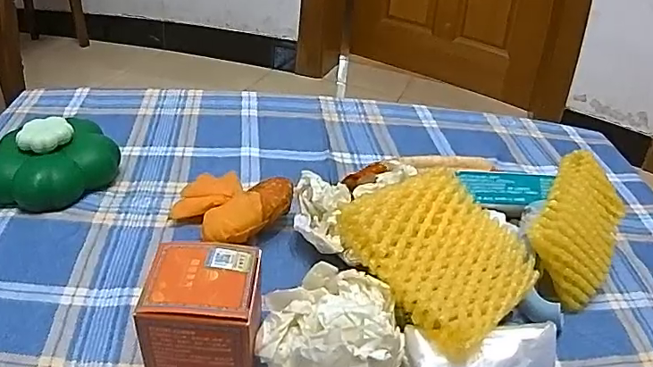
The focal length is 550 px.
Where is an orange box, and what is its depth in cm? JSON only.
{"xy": [195, 314], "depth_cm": 19.7}
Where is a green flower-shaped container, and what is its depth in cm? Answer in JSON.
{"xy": [51, 181], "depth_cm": 31.4}
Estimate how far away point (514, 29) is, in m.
1.790
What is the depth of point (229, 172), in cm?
35.1
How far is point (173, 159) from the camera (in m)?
0.382
